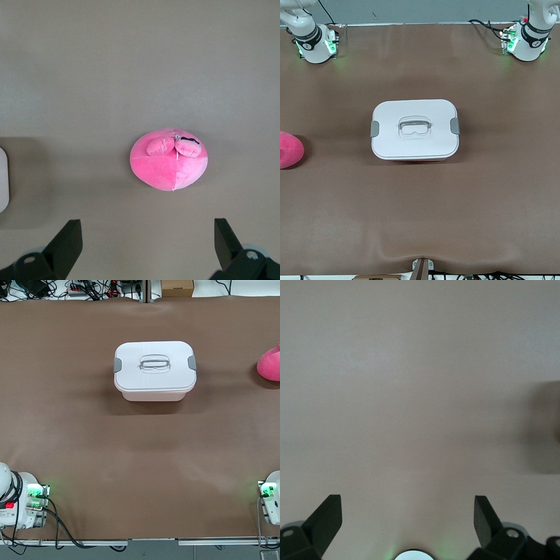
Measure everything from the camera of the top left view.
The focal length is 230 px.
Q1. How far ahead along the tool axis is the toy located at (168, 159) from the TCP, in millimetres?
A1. ~317 millimetres.

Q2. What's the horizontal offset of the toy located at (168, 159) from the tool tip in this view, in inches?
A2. 1.0 inches to the right.

